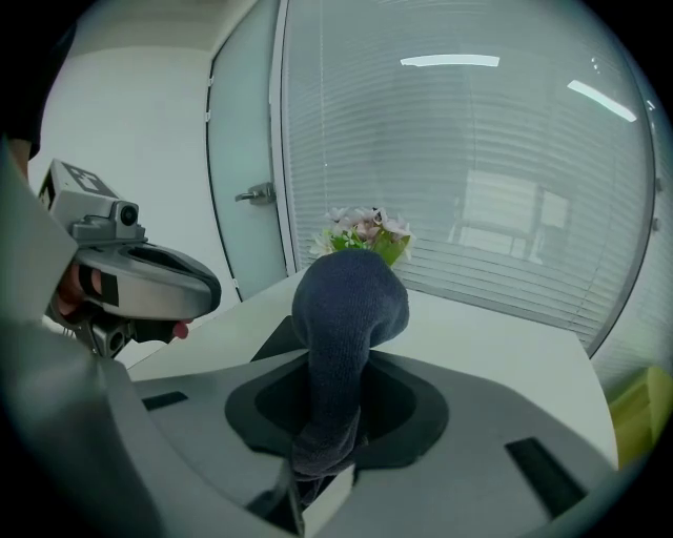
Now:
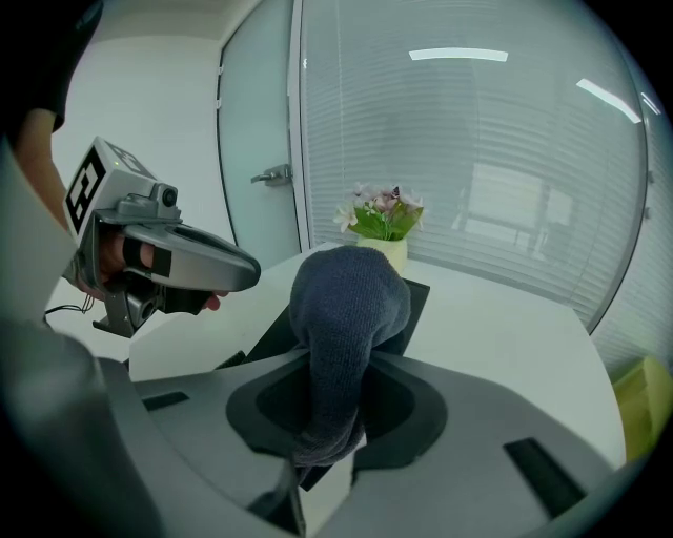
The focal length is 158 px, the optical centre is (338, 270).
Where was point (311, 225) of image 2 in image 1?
[297, 246]
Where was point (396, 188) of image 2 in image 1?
[378, 214]
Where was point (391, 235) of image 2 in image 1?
hidden
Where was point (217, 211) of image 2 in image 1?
[208, 231]
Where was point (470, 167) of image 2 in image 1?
[466, 183]
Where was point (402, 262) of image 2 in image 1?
hidden
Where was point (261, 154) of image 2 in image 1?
[246, 172]
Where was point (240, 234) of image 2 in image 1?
[231, 255]
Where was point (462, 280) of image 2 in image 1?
[457, 311]
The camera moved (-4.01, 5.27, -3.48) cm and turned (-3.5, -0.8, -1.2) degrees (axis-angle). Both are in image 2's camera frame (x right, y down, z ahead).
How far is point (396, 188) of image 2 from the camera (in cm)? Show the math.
Match in image 1: (378, 214)
Lens distortion: too large to triangulate
Estimated depth ≈ 29.9 cm
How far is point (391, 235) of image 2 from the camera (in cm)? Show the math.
Match in image 1: hidden, so can't triangulate
Estimated depth ≈ 32.9 cm
